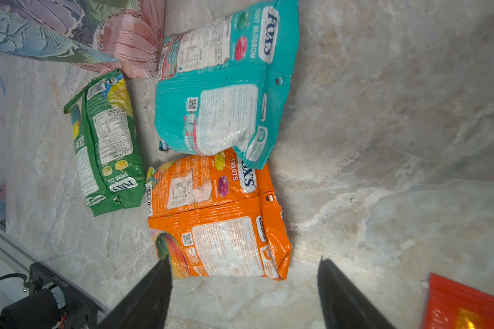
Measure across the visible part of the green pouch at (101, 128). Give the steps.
Physical size ~ 16.4 cm
Endpoints: (91, 81), (120, 208)
Size in pixels = sqrt((120 - 91)**2 + (208 - 81)**2) = 130 px
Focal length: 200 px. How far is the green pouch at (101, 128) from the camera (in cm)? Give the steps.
Depth = focal length * physical size / size in pixels = 200 * 16.4 / 130 = 25.2 cm
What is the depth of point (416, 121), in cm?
15.1
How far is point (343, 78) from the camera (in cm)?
16.9
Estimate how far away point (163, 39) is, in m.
0.244
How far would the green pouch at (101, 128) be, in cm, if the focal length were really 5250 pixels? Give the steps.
Depth = focal length * physical size / size in pixels = 5250 * 16.4 / 130 = 662.3 cm
